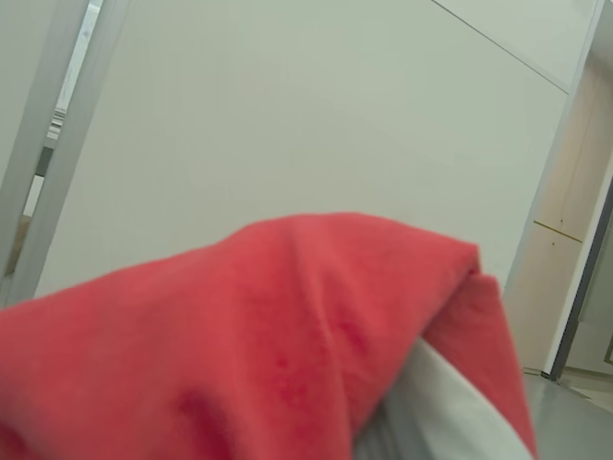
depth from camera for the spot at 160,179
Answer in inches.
27.5 inches
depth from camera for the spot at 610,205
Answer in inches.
155.9 inches
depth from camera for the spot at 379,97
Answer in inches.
33.8 inches
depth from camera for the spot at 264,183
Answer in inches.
30.7 inches
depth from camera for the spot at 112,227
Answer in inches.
26.8 inches
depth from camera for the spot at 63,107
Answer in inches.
24.3 inches
